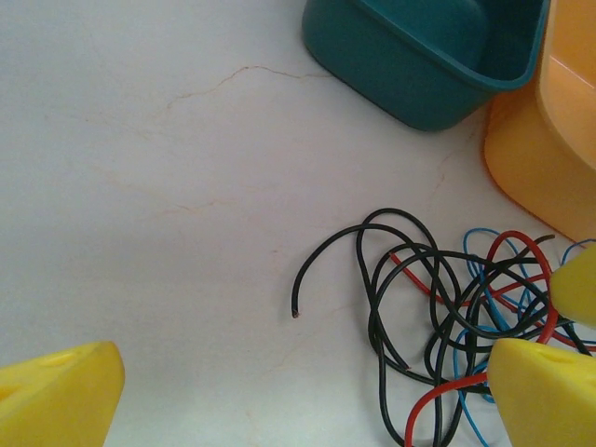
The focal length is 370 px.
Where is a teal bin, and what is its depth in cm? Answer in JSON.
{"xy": [429, 60], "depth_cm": 21.4}
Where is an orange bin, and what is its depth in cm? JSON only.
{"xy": [541, 130], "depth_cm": 23.0}
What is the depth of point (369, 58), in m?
0.233
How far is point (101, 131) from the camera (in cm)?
19.1
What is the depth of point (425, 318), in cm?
21.2
